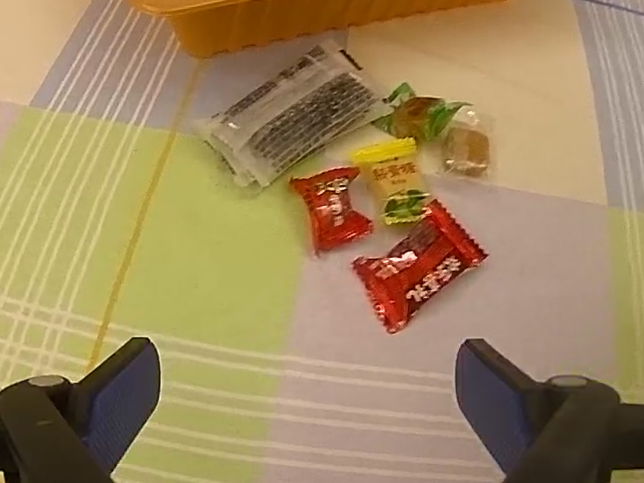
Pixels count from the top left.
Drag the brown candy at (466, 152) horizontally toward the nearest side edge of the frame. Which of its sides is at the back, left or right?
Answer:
left
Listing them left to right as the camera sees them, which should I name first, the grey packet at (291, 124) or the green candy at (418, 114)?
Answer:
the grey packet
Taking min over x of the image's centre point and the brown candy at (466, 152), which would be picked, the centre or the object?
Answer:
the centre
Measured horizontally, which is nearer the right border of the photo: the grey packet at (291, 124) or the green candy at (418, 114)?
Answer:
the green candy
